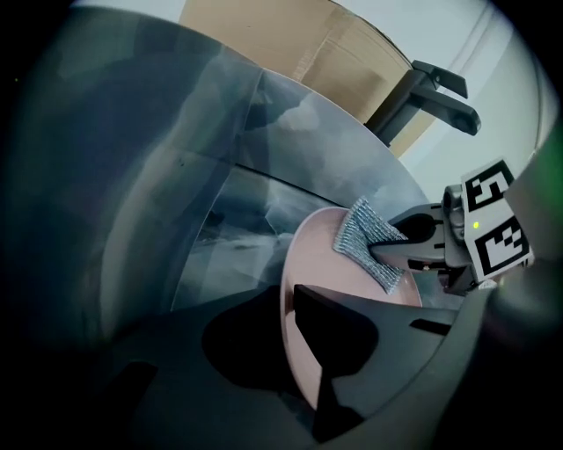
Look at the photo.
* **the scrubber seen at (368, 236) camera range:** 16.1 cm.
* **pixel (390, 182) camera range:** 18.7 cm.
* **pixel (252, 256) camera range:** 11.5 cm.
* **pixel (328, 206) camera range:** 22.4 cm.
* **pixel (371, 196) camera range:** 21.5 cm.
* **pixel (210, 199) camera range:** 11.5 cm.
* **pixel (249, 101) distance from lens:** 10.7 cm.
